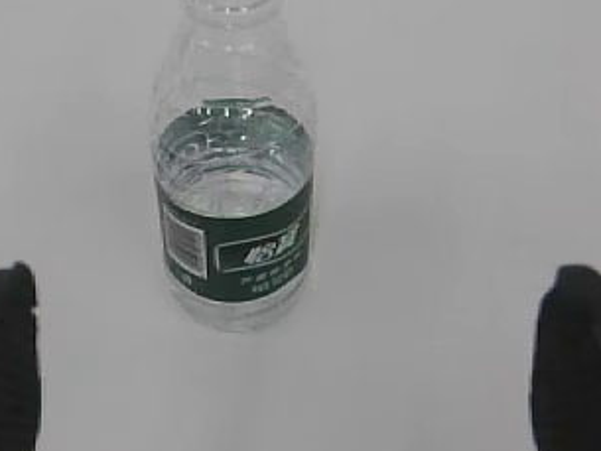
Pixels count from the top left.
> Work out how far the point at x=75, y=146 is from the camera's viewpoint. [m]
0.465m
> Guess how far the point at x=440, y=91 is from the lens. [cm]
49.5cm
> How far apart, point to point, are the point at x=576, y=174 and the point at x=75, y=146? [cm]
24.0cm
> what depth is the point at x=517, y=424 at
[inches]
15.2in
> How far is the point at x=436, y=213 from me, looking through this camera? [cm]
44.6cm
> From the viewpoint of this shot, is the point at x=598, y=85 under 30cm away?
No
